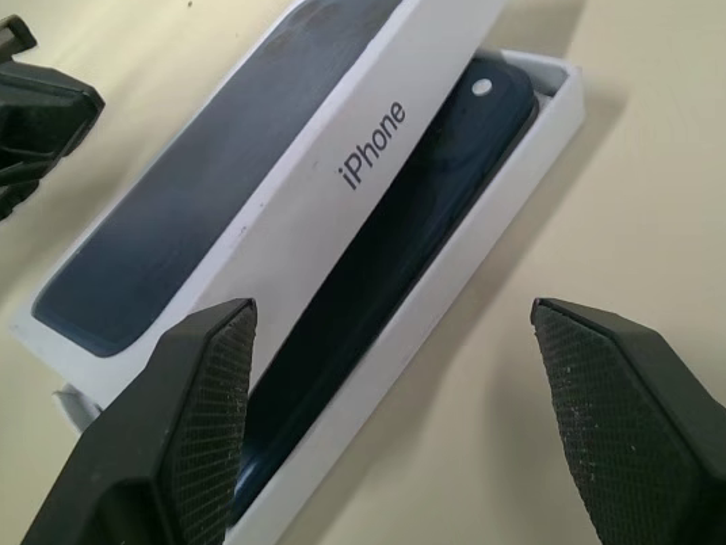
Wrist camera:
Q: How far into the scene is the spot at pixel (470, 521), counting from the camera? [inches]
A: 4.5 in
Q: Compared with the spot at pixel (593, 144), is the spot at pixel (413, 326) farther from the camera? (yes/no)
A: no
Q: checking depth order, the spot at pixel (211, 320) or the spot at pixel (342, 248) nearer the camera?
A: the spot at pixel (211, 320)
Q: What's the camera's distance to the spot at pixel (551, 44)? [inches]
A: 7.0 in
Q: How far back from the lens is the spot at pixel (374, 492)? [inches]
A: 5.1 in
